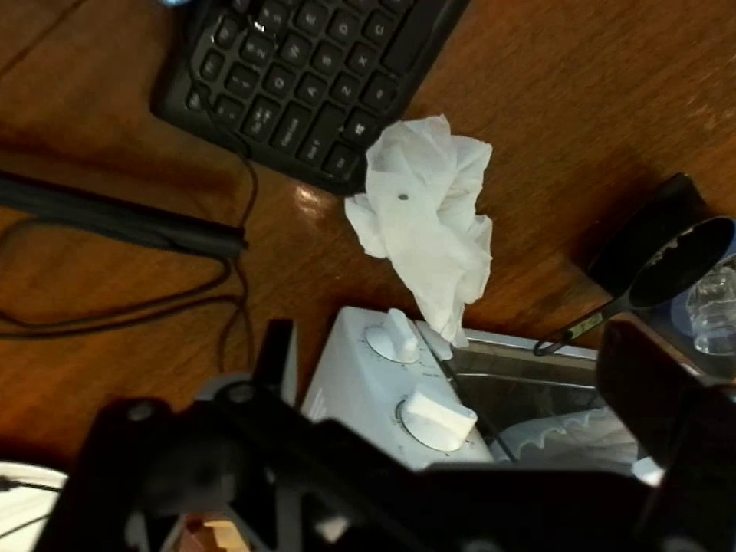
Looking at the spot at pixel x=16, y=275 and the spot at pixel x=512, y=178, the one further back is the spot at pixel x=512, y=178.
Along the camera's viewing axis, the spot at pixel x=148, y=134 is 334 millimeters out.
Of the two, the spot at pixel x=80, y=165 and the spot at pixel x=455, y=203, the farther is the spot at pixel x=455, y=203.
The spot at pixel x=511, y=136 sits 403 millimeters from the camera.
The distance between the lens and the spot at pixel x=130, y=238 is 309 millimeters.
